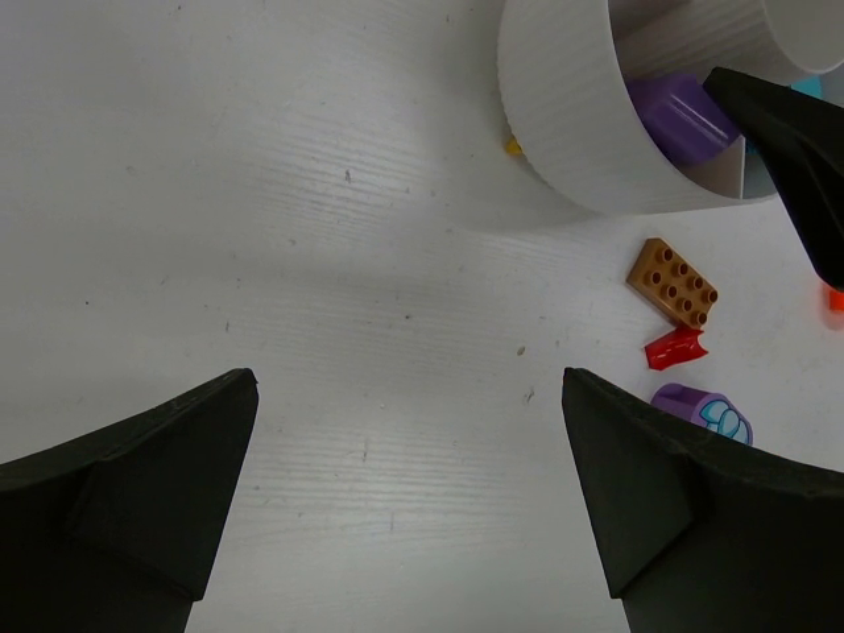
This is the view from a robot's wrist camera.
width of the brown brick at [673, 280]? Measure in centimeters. around 3.4cm
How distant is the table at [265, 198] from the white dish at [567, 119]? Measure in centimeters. around 13.3cm
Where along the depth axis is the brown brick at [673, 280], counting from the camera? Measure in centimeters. around 31.6cm
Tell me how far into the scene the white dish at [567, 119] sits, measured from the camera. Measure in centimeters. around 21.0cm
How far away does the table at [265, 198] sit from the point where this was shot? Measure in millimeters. around 227mm
